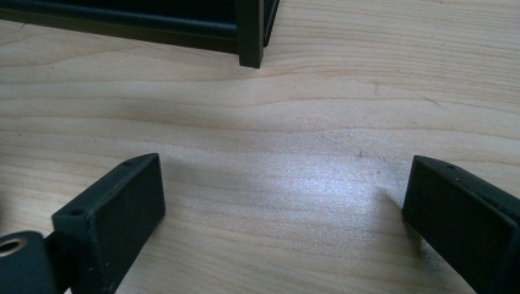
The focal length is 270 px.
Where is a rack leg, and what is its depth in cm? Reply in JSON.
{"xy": [252, 33], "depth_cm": 15.7}
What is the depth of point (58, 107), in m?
0.167
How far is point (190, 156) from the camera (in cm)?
14.6
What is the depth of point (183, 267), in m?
0.119
